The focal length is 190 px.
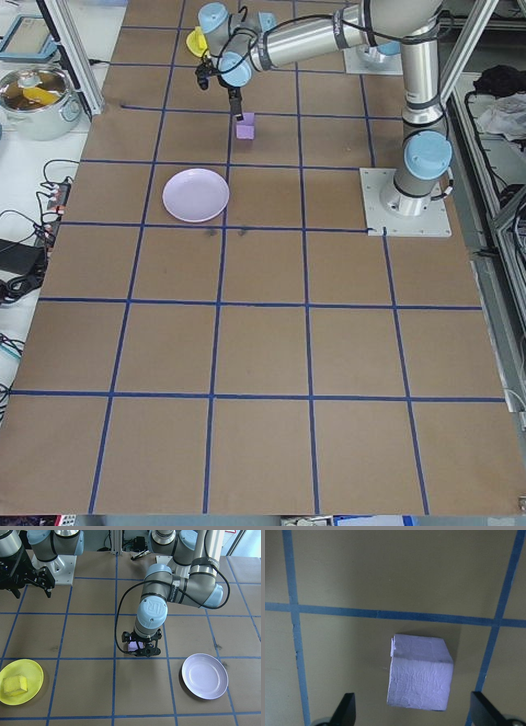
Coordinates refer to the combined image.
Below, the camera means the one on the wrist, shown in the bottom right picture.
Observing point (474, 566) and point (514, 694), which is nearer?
point (474, 566)

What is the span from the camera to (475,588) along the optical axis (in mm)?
211

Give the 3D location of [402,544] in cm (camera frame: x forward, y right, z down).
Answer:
(19.7, 0.5, -8.6)

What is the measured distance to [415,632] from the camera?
23.0 centimetres

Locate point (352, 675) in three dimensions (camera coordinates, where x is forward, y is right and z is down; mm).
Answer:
(251, -60, 64)

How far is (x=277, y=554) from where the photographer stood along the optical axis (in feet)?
0.662

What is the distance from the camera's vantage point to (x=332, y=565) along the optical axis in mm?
205

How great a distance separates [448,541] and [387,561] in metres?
0.066

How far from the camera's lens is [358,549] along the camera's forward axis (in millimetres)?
199

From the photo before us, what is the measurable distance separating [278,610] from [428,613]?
0.177 metres

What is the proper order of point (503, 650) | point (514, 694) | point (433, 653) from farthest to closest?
point (514, 694)
point (503, 650)
point (433, 653)

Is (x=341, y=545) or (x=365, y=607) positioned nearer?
(x=341, y=545)

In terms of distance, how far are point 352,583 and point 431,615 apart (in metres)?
0.097

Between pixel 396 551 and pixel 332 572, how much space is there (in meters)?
0.074

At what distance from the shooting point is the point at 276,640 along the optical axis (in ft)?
0.774

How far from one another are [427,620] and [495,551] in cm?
10.2

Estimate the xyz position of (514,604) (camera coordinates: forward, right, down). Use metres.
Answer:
(0.215, 0.134, -0.026)

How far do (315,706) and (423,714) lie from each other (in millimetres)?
156

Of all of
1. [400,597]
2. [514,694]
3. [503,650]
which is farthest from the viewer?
[514,694]

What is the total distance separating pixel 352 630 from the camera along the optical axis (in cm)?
23.0

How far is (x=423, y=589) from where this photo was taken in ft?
0.696

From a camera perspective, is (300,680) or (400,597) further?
(300,680)

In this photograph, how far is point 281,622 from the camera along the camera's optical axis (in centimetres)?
22.8
